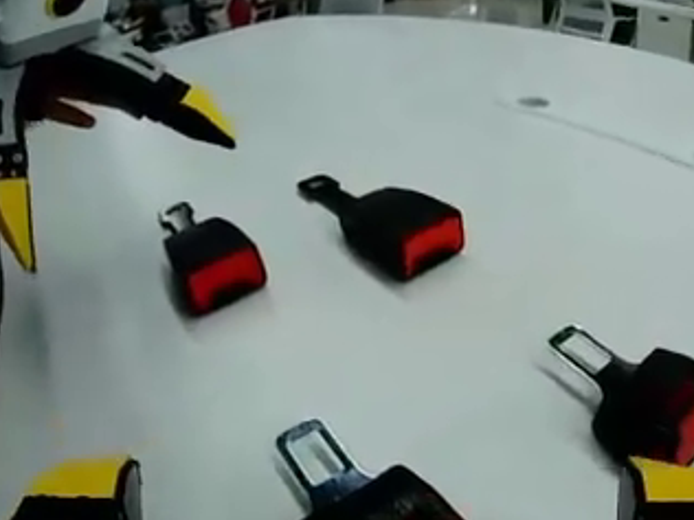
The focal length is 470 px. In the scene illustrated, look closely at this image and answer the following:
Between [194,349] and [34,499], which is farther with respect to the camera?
[194,349]

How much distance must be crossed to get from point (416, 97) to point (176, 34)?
5346mm

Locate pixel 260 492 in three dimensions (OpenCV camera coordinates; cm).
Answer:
(-3.6, 9.5, 17.2)

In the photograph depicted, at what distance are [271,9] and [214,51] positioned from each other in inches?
160.57

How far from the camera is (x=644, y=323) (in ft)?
0.72

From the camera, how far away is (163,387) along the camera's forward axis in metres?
0.23

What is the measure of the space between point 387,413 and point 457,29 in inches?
44.91

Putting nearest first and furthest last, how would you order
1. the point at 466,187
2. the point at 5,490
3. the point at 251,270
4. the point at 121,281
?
the point at 5,490 → the point at 251,270 → the point at 121,281 → the point at 466,187

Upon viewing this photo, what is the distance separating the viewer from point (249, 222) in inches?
14.10

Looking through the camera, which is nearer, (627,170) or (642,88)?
(627,170)

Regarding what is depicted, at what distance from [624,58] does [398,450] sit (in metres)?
1.00

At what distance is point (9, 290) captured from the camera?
32.2cm

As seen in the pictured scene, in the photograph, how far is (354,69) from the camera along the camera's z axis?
756 millimetres

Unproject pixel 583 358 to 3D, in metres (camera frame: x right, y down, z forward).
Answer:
(0.115, 0.048, 0.203)

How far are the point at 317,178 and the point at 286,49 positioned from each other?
76.1 cm

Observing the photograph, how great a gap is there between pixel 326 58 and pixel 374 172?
56.4 cm

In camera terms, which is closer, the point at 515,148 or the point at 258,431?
the point at 258,431

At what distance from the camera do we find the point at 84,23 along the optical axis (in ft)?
0.71

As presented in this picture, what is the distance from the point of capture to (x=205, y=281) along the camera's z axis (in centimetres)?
26.0

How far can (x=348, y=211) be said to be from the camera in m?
0.30

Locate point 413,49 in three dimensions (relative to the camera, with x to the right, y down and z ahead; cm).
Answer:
(13.2, -42.3, 86.0)

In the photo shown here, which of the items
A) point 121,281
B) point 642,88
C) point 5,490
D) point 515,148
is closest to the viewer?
point 5,490

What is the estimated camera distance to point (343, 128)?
51.4cm
